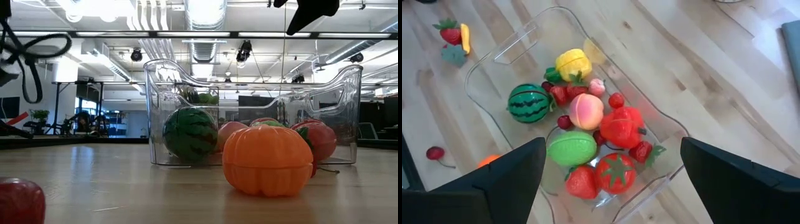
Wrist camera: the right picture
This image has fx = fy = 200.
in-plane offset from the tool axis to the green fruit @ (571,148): left 0.050 meters, down 0.089 meters
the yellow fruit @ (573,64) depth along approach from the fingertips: 0.219 meters
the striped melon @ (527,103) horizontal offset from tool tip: left 0.115 meters
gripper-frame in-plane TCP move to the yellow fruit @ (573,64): left 0.052 meters, up 0.014 meters
